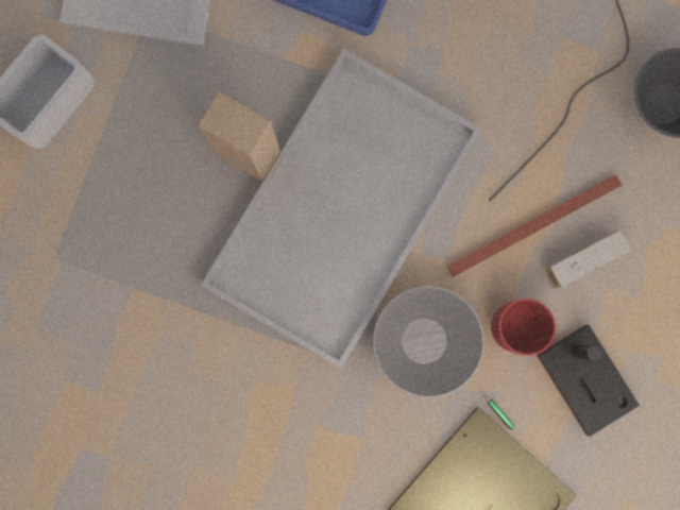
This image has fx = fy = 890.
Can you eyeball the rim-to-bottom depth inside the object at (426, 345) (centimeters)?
4.6 cm
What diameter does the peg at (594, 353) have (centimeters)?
1.5 cm
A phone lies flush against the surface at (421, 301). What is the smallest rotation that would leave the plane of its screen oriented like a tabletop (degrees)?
55°
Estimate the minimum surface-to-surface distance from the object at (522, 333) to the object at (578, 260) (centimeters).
2.9 cm
